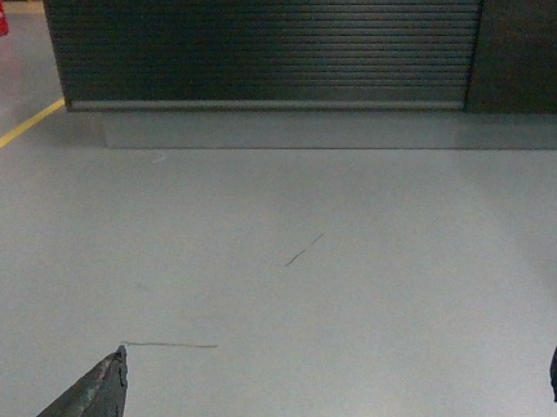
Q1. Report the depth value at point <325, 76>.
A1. about 1.63 metres

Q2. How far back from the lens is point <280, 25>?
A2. about 1.58 metres

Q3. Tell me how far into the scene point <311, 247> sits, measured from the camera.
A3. about 1.29 metres

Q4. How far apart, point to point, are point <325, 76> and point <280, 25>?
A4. about 0.20 metres

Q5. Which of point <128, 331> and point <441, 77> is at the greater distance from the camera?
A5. point <441, 77>

